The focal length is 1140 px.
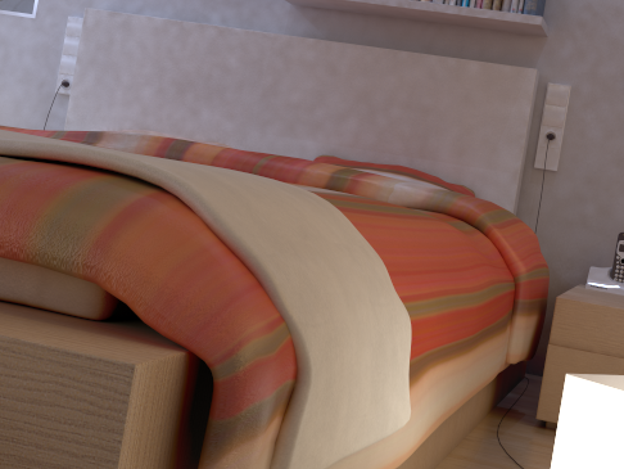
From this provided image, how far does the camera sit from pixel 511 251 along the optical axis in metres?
2.68

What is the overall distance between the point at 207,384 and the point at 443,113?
285 cm

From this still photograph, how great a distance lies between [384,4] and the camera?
12.1ft

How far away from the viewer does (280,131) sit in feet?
12.8

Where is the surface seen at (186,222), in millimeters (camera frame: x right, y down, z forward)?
(-109, -10, 1006)

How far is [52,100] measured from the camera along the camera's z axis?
428cm

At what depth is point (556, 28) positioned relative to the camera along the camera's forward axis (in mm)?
3730

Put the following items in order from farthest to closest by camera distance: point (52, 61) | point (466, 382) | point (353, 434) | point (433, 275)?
point (52, 61) > point (466, 382) > point (433, 275) > point (353, 434)

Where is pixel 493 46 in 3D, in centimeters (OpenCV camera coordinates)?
(61, -63, 379)

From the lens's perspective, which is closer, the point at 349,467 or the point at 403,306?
the point at 349,467

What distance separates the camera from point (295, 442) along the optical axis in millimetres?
1024

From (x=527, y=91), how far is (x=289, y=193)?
8.02ft

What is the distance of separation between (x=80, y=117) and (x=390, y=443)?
9.68 ft

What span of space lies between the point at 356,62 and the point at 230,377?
300 centimetres

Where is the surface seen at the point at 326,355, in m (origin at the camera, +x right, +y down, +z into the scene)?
(0.01, 0.11, 1.08)

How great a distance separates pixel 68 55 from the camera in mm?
4240

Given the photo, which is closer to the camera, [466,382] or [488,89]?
[466,382]

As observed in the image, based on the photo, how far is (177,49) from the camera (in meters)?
4.02

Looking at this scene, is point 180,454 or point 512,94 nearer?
point 180,454

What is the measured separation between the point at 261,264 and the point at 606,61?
9.54 feet

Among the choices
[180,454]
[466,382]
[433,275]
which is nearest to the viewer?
[180,454]

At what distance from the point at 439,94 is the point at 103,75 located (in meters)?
1.23

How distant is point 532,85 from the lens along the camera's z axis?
3.65m
